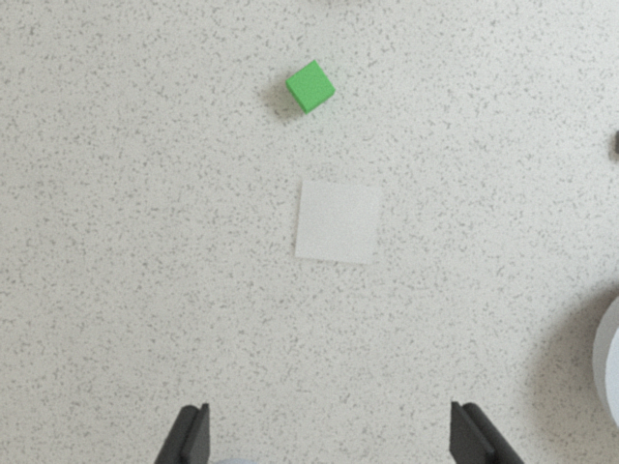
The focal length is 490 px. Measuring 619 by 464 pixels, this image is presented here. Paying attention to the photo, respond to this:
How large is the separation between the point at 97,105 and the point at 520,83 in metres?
0.365

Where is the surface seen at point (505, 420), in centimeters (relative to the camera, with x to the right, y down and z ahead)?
(18.4, 17.7, 46.1)

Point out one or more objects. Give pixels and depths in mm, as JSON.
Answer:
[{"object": "tile", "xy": [337, 221], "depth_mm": 432}, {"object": "cube", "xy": [309, 87], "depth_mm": 393}]

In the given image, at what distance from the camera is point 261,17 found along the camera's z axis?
0.414 m

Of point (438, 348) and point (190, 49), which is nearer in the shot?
point (190, 49)

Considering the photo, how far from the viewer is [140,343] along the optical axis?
17.56 inches

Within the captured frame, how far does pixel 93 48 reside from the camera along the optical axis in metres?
0.415

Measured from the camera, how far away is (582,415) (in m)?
0.461

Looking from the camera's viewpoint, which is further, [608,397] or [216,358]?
[216,358]

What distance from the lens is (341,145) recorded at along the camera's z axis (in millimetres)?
428

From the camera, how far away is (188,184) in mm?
430

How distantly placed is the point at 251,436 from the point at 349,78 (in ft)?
1.104

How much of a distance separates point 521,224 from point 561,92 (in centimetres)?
11.9

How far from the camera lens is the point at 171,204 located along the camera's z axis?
431 mm

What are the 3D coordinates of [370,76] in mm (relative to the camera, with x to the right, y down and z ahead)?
(53, -133, 421)

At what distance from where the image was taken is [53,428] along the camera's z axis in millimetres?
454

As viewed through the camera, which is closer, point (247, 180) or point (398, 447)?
point (247, 180)

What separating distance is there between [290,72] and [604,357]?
344 mm
